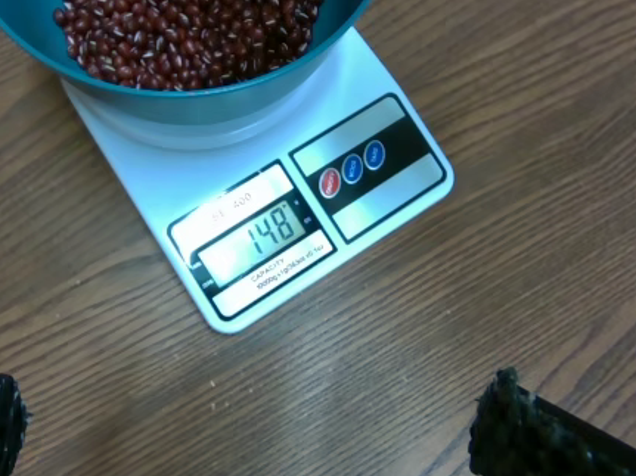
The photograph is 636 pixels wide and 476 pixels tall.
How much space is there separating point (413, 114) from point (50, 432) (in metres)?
0.247

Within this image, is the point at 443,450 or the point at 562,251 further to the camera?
the point at 562,251

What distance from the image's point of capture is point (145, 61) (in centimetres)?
20.8

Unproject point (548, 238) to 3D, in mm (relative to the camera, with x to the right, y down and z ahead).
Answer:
(126, 0, 282)

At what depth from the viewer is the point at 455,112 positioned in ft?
0.952

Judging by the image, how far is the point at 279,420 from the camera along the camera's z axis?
0.782 feet

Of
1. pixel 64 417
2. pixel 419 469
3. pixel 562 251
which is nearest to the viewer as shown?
pixel 64 417

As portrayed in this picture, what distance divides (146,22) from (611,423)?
0.998 ft

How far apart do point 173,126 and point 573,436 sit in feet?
0.612

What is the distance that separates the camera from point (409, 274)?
0.869 feet

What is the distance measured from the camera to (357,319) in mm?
255

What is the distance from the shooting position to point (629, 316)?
279 millimetres

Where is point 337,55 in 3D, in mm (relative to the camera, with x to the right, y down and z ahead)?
(10, -98, 259)

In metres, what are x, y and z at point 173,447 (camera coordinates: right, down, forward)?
(-0.071, 0.103, 0.228)

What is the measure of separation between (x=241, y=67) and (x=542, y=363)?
215mm

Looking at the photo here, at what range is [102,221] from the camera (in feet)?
0.803

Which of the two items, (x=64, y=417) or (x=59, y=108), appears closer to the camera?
(x=64, y=417)

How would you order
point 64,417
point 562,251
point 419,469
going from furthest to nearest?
point 562,251 → point 419,469 → point 64,417

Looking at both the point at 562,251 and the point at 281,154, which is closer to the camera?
the point at 281,154

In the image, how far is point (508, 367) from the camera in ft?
0.859

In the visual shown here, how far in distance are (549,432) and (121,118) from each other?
203 mm

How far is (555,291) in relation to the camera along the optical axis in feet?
0.905

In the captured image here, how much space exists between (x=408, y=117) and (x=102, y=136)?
0.160m
